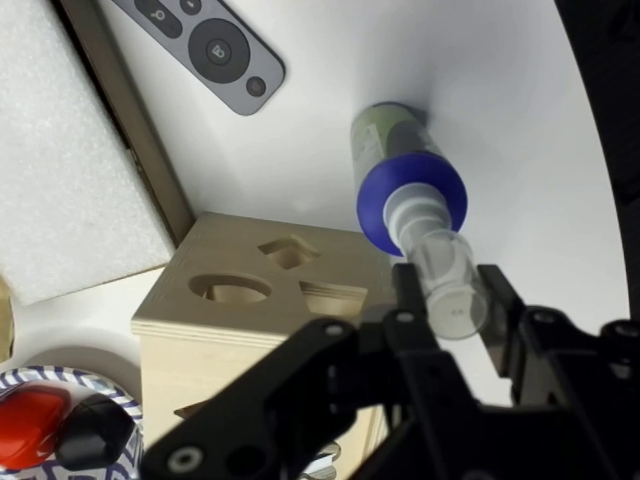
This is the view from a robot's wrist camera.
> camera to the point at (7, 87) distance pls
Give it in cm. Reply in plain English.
In this image, the depth of the point at (7, 87) is roughly 28.6 centimetres.
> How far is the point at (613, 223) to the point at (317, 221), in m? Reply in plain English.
The distance of the point at (613, 223) from the point at (317, 221) is about 0.233 metres.
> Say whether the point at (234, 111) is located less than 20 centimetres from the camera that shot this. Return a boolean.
False
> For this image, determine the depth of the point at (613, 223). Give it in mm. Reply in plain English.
The estimated depth of the point at (613, 223) from the camera is 371 millimetres.
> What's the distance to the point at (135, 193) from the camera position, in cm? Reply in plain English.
Measured from the camera, the point at (135, 193) is 30.8 centimetres away.
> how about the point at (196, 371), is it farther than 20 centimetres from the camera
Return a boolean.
True
